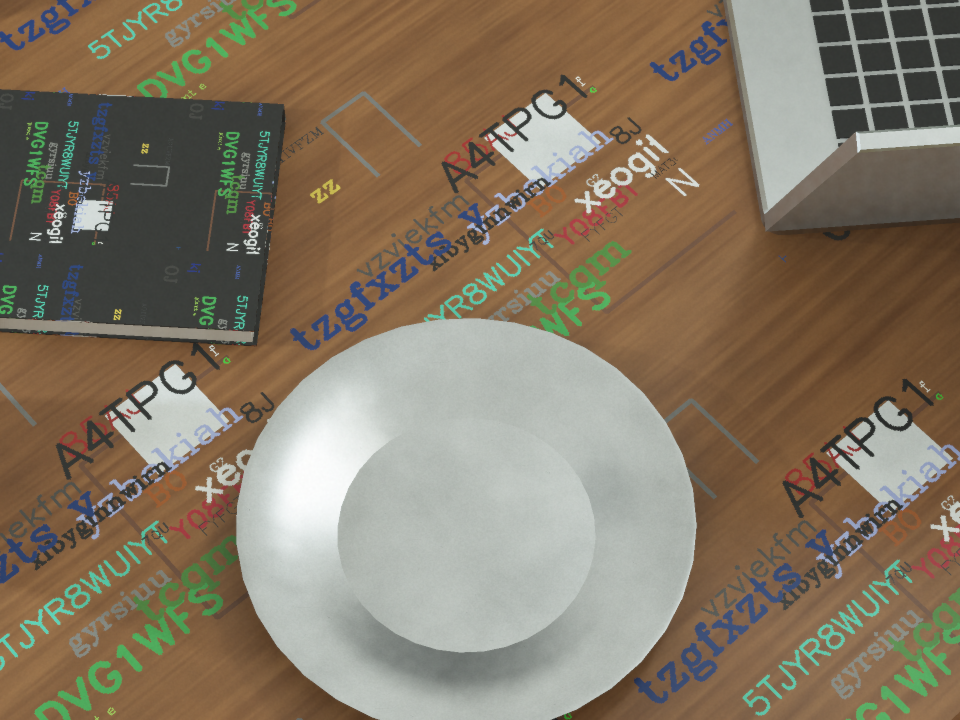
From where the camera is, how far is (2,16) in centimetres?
112.0

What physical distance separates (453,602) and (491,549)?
3.0 cm

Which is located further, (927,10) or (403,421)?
(927,10)

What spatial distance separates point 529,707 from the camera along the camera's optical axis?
92.2cm

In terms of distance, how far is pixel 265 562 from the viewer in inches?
37.60

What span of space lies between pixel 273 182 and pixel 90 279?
0.318ft

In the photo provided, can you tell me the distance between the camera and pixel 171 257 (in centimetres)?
103.3

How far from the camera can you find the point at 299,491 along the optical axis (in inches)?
38.49

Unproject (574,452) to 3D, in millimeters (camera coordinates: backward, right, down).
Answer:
(-993, 42, 41)

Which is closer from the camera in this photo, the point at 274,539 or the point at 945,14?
the point at 274,539

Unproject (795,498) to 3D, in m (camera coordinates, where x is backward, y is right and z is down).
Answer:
(-0.989, 0.139, 0.061)

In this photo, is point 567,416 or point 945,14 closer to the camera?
point 567,416

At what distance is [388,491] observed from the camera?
986 millimetres

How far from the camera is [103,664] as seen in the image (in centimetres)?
95.0

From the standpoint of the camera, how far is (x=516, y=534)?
0.98 meters

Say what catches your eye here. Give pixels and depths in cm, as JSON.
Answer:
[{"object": "plate", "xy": [466, 524], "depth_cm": 97.8}]

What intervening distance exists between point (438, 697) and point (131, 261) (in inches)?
10.05

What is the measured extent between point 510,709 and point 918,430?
23.0 centimetres
